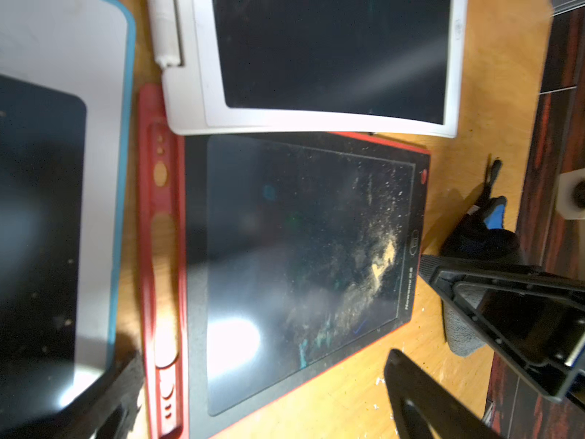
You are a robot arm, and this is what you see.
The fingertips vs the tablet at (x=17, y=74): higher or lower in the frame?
In the frame, the fingertips appear lower than the tablet at (x=17, y=74).
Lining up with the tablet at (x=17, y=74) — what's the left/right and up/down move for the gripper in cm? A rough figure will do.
6 centimetres left; 9 centimetres up.
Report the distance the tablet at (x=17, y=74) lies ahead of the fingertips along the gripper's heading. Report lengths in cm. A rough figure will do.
1 centimetre.
